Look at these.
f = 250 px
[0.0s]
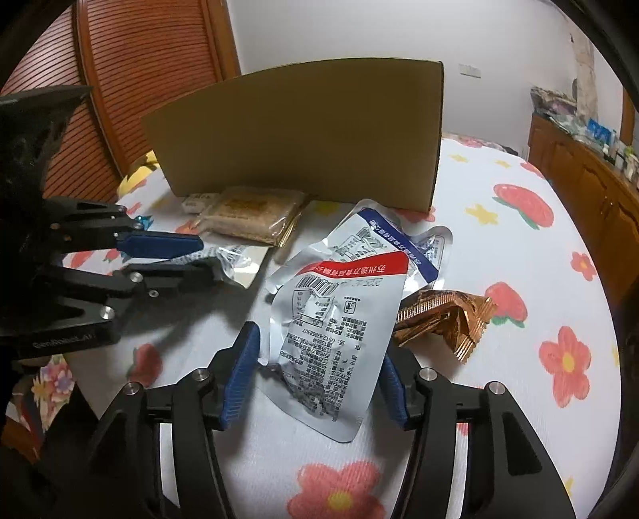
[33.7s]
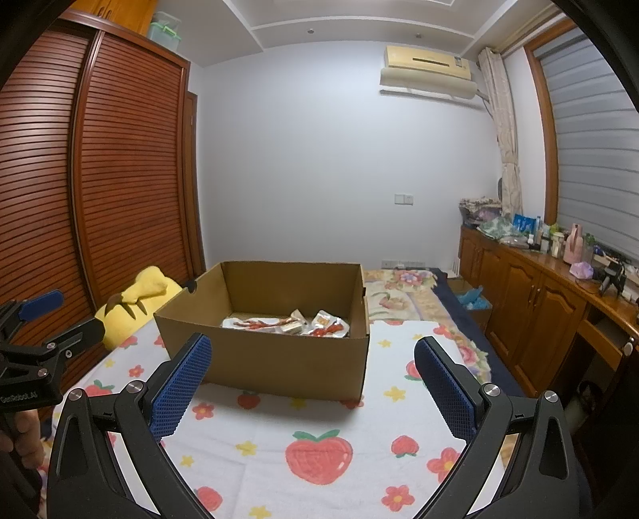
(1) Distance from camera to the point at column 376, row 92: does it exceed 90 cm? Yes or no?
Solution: Yes.
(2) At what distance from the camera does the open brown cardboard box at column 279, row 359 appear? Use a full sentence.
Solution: The open brown cardboard box at column 279, row 359 lies at roughly 28.0 cm from the camera.
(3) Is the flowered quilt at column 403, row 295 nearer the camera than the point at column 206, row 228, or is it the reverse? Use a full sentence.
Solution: Comparing how far the flowered quilt at column 403, row 295 and the point at column 206, row 228 are from the camera, the nearer is the flowered quilt at column 403, row 295.
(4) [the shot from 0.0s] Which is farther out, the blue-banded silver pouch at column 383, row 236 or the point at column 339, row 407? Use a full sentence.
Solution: Looking at the blue-banded silver pouch at column 383, row 236 and the point at column 339, row 407, the one further back is the blue-banded silver pouch at column 383, row 236.
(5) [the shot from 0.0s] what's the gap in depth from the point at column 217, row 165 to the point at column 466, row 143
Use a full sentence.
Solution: The offset in depth of the point at column 466, row 143 relative to the point at column 217, row 165 is 6.7 cm.
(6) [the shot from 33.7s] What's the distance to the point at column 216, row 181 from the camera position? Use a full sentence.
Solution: Looking through the camera, the point at column 216, row 181 is about 212.0 cm away.
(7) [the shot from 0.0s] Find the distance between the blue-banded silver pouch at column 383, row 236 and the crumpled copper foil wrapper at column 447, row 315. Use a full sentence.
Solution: As the crow flies, the blue-banded silver pouch at column 383, row 236 to the crumpled copper foil wrapper at column 447, row 315 is 6.2 cm.
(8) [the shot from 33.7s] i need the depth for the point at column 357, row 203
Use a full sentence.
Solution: Relative to the camera, the point at column 357, row 203 sits at a depth of 205.2 cm.
